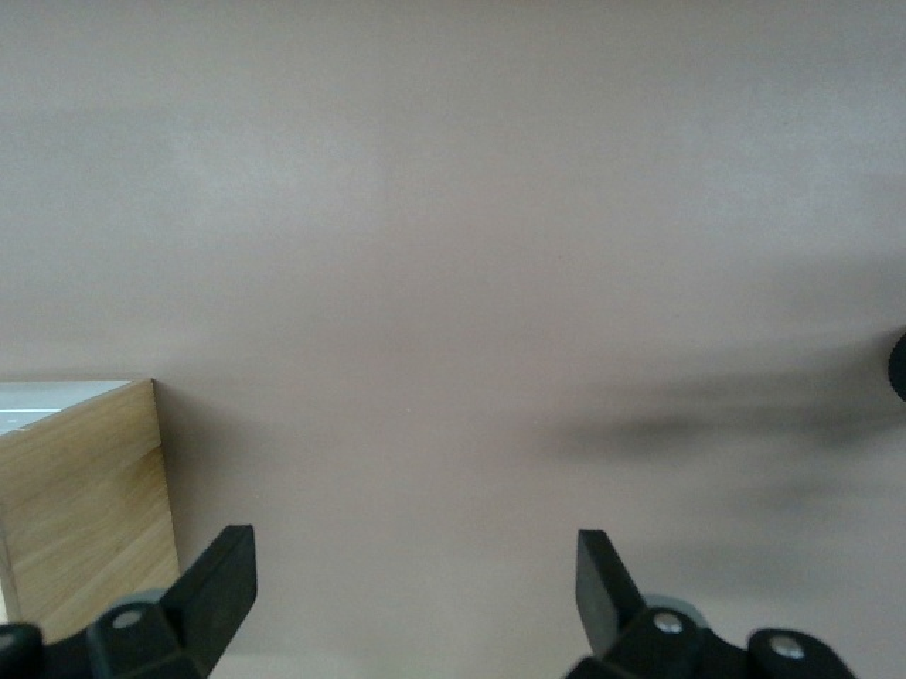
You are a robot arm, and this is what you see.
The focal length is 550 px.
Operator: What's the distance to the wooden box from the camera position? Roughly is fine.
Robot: Approx. 486 millimeters
